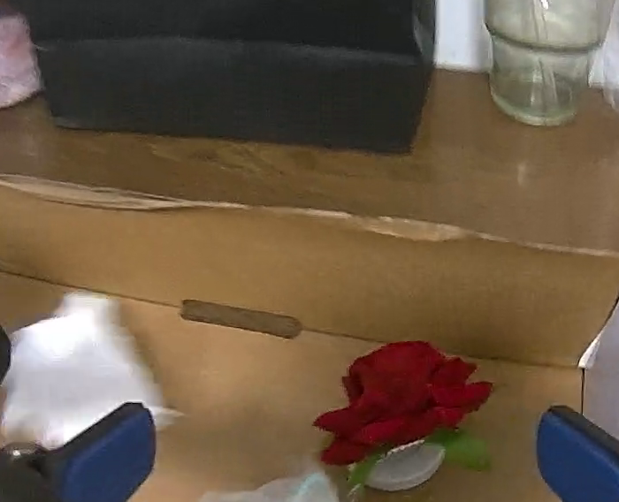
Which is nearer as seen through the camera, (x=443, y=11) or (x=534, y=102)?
(x=534, y=102)

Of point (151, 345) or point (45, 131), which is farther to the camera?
point (45, 131)

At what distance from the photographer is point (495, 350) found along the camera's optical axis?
270 mm

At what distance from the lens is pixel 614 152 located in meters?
0.37

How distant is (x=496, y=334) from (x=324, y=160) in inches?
6.68

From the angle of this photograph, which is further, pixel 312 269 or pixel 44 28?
pixel 44 28

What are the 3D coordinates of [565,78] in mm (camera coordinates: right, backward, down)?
(156, -372, -107)

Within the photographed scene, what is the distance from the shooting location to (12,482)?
0.08 metres

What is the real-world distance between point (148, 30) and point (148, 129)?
7.2cm

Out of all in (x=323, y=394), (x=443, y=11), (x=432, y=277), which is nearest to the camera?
(x=432, y=277)

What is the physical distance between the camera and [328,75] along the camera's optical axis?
361mm

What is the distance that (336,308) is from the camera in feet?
0.92

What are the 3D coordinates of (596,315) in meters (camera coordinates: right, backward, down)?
(0.112, -0.239, 0.025)

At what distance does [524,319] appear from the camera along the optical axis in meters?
0.25

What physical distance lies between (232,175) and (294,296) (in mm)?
131

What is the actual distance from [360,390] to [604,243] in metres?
0.17

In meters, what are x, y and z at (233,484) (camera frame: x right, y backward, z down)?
(-0.031, -0.246, 0.092)

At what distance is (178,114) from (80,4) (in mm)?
96

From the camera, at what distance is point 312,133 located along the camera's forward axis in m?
0.39

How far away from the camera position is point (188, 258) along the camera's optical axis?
284mm

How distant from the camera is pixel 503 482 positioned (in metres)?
0.23

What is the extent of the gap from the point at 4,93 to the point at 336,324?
0.34 m

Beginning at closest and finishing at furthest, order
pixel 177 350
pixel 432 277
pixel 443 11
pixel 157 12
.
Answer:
pixel 432 277 < pixel 177 350 < pixel 157 12 < pixel 443 11
